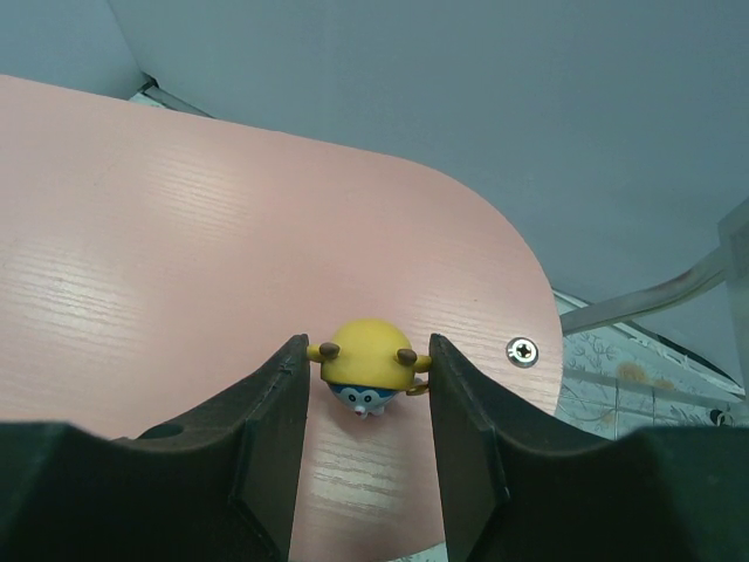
<question>How far are the fingers' ends from the toy, in centimeters?</question>
<answer>1.7</answer>
